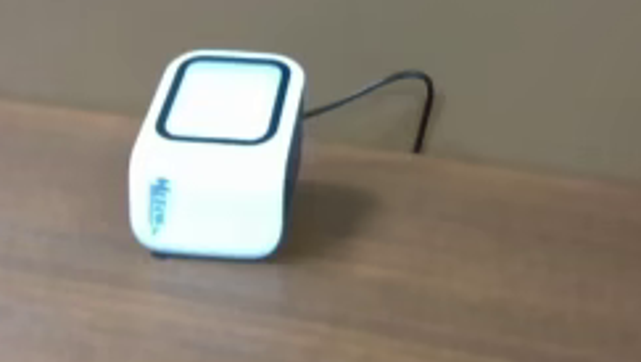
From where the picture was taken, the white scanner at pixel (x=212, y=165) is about 0.482 metres away.
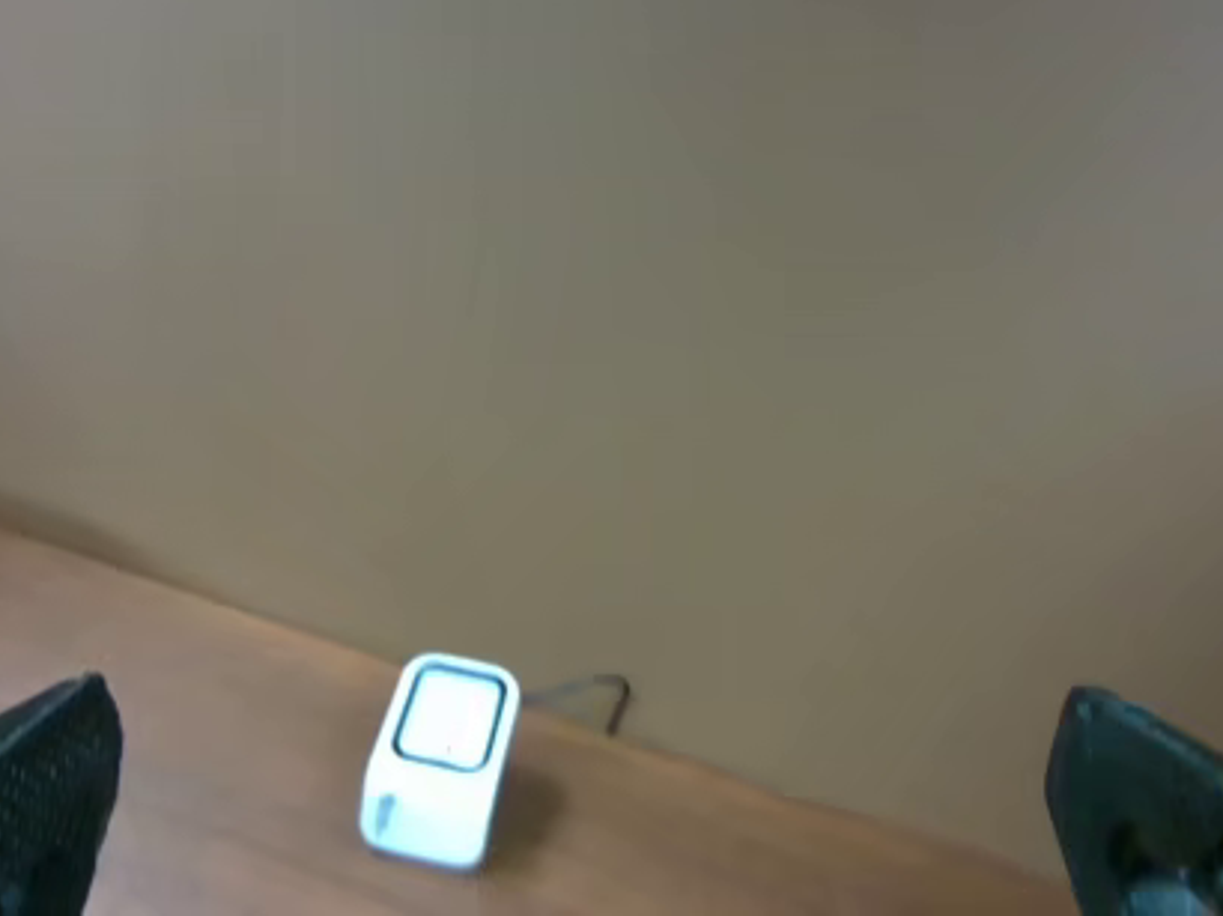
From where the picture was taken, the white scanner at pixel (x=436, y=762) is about 0.677 metres away.
